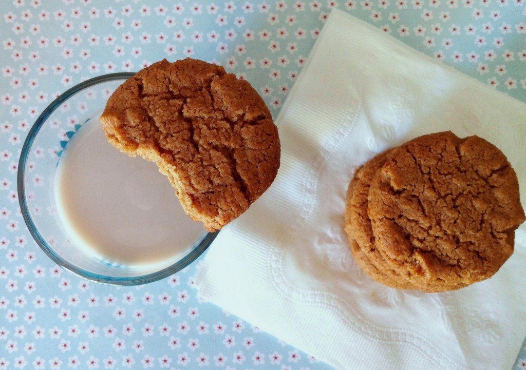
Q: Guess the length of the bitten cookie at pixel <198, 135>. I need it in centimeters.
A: 5.9 cm
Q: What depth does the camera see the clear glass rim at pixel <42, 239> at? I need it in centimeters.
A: 23.3 cm
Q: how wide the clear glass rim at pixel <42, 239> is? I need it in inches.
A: 2.9 in
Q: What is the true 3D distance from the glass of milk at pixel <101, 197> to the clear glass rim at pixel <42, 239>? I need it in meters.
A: 0.027 m
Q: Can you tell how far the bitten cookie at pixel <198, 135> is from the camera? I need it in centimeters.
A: 20.5 cm
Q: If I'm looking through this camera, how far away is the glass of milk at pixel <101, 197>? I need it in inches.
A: 9.2 in
